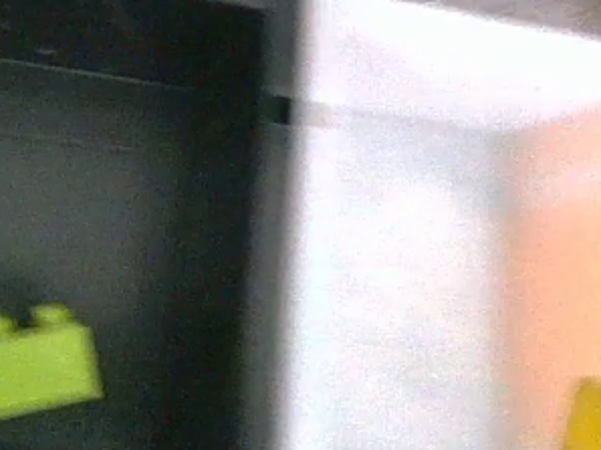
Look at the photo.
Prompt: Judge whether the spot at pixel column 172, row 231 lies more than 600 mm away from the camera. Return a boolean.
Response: false

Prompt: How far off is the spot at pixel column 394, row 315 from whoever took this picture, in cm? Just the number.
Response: 28.7

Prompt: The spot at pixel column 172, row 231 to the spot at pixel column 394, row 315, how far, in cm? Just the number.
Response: 8.4

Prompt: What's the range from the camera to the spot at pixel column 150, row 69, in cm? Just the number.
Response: 24.5

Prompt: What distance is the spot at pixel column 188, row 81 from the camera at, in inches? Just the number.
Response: 10.1

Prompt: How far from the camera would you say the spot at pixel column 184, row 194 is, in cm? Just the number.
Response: 26.0

